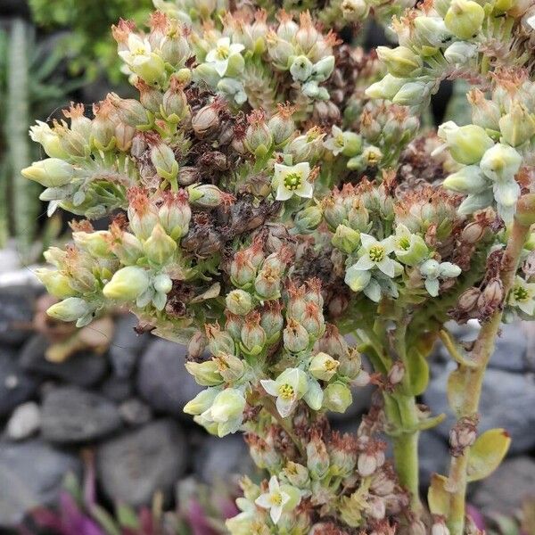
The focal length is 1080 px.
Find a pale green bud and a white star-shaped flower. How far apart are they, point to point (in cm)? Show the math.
Pale green bud: pixel (50, 172), depth: about 36.2 cm
White star-shaped flower: pixel (292, 181), depth: about 37.0 cm
Gap in the image plane: about 8.2 cm
Depth gap = 37.0 - 36.2 = 0.8 cm
Distance = sqrt(gap in the image plane^2 + depth gap^2) = sqrt(8.2^2 + 0.8^2) = 8.2 cm
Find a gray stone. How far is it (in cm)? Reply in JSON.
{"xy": [142, 463], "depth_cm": 98.5}
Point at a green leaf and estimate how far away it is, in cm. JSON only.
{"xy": [487, 454], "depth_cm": 44.0}
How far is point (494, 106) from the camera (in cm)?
33.9
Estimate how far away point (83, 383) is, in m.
1.049
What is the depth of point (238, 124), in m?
0.379
